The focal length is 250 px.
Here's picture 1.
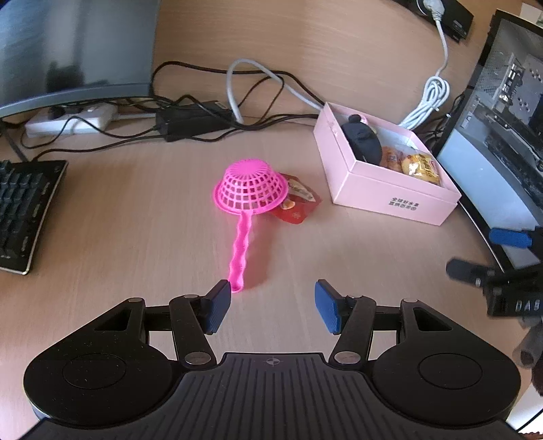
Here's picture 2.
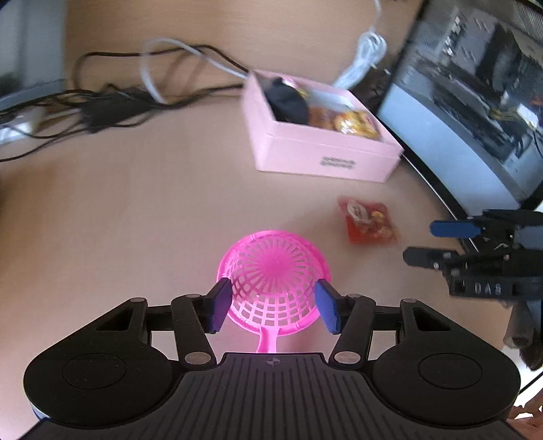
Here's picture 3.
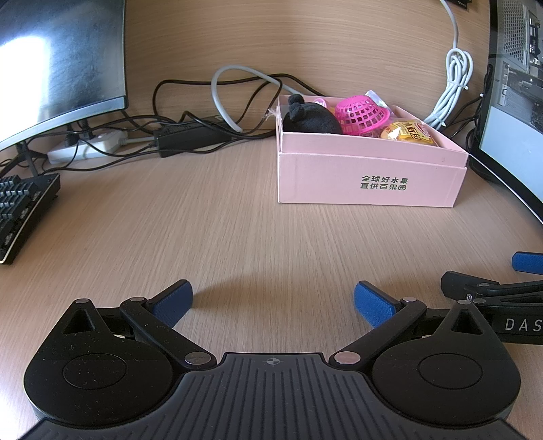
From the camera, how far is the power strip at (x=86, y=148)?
351 mm.
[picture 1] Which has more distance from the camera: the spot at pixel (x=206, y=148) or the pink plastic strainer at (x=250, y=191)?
The spot at pixel (x=206, y=148).
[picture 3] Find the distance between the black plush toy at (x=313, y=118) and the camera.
234 mm.
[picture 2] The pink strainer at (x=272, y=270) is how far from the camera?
148 mm.
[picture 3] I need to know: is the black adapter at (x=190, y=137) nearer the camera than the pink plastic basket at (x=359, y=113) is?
Nope.
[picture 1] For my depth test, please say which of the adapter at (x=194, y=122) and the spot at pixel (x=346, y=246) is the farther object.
The adapter at (x=194, y=122).
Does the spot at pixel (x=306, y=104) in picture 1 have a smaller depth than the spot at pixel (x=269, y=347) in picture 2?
Nope.
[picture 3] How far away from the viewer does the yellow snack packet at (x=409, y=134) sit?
223 mm.
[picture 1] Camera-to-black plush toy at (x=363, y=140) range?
300 mm.
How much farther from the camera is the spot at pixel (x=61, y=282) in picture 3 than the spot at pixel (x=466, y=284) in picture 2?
22 mm.
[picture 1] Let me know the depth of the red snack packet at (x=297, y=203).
267 mm.
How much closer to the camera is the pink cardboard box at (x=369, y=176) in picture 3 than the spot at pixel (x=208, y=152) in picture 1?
114 mm.
